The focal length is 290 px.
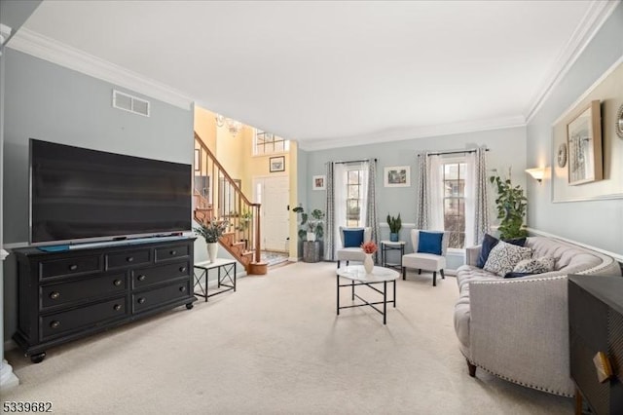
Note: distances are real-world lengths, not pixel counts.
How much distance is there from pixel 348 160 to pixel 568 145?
13.7 feet

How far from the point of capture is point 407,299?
396cm

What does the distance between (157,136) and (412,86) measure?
10.8 ft

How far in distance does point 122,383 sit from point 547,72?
5.01 m

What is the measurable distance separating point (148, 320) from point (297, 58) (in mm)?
3238

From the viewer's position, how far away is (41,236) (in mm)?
2465

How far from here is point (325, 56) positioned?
9.75 feet

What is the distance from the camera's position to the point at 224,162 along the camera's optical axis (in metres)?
7.93

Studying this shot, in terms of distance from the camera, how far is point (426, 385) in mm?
2070

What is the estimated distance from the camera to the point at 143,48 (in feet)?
9.34

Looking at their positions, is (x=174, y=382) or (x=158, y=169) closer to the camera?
(x=174, y=382)

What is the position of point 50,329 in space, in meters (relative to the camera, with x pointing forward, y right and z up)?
(2.43, -2.16, -1.01)

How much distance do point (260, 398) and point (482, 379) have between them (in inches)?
62.7

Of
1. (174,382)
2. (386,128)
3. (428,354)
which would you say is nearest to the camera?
(174,382)

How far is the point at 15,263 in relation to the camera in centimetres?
260

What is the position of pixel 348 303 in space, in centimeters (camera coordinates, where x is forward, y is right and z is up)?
(379, 48, -124)

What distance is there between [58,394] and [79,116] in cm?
252

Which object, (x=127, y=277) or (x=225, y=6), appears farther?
(x=127, y=277)

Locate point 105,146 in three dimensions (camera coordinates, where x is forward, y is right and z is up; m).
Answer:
(3.22, -2.25, 0.67)

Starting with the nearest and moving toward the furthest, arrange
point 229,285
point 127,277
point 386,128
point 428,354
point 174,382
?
point 174,382 < point 428,354 < point 127,277 < point 229,285 < point 386,128

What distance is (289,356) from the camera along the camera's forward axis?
2.47 m

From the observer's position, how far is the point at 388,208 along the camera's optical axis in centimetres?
609

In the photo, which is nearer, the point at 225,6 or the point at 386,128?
the point at 225,6
